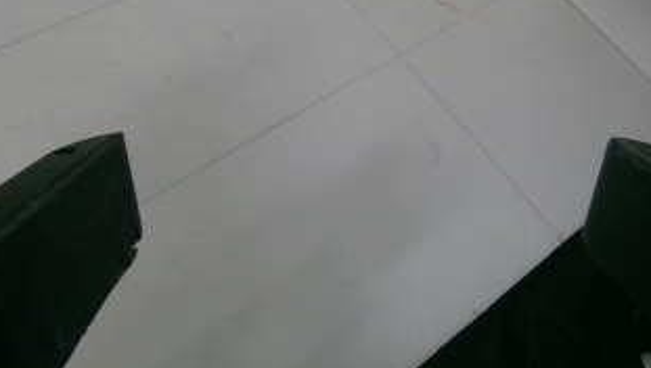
Where along the depth axis is the point at <635, 358>, counting from the camera? [cm]

21.1 centimetres

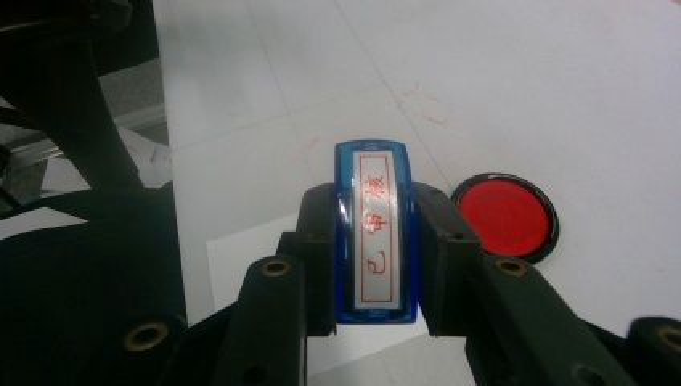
Where along the depth axis is the point at <434, 16>, counting from the camera? [cm]

36.0 centimetres

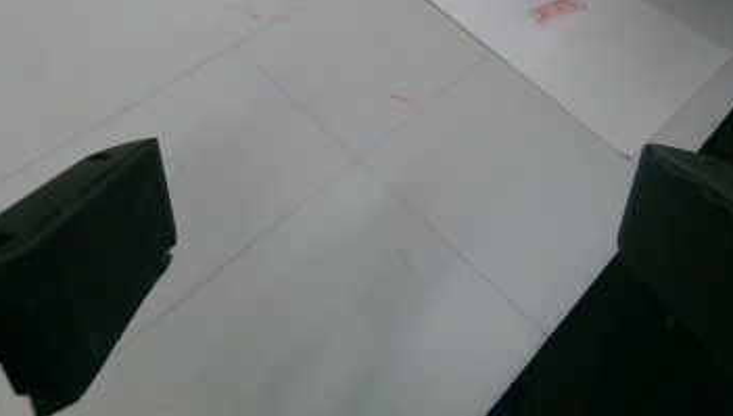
Where along the depth axis is the matte white table near <234, 157>, counting from the camera? [cm]

20.1 centimetres

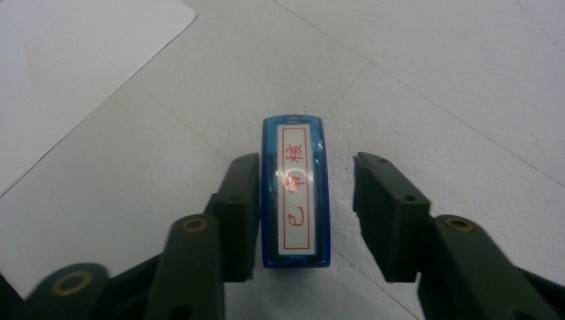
Where along the depth axis is the point at <477, 191>, counting from the camera? [cm]

13.8 centimetres

